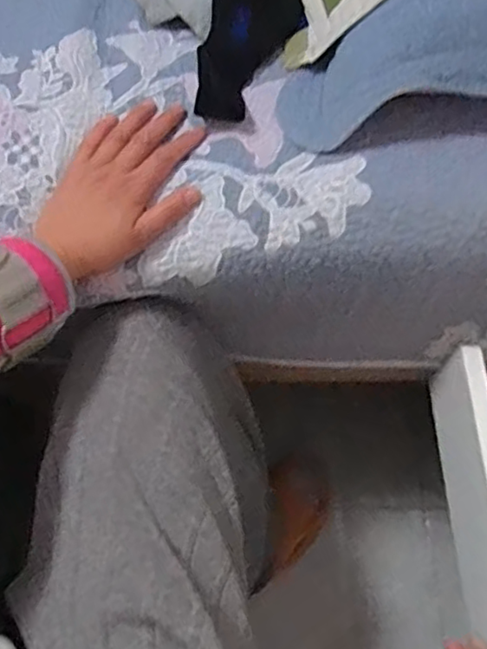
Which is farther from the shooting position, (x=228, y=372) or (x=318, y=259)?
(x=228, y=372)

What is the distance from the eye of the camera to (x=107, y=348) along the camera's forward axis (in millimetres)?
493

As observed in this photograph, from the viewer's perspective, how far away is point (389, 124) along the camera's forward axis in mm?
489

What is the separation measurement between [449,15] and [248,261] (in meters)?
0.231

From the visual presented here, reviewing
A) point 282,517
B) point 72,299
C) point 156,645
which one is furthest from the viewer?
point 282,517

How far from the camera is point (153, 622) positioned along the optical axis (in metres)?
0.419

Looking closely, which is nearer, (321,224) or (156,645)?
(156,645)

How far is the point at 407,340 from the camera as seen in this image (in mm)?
616

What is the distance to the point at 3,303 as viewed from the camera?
41.3 centimetres

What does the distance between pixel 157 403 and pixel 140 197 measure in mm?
157

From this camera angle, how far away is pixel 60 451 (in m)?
0.479

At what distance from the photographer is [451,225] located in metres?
0.485

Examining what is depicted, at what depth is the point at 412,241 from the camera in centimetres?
49.0

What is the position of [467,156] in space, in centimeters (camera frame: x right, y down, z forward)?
(17.2, -13.0, 48.6)

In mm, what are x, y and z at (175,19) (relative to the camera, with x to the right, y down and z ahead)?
(-61, -275, 545)

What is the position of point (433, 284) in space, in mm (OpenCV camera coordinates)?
(157, -34, 532)

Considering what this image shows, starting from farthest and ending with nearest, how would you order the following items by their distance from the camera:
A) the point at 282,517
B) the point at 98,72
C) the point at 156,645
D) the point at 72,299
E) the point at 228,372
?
the point at 282,517, the point at 228,372, the point at 98,72, the point at 72,299, the point at 156,645

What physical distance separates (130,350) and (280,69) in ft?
0.883

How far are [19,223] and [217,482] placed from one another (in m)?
0.255

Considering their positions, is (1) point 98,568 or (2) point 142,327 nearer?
(1) point 98,568

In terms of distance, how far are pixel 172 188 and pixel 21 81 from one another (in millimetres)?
174

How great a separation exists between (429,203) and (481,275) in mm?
81

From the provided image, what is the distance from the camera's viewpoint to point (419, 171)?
484 millimetres
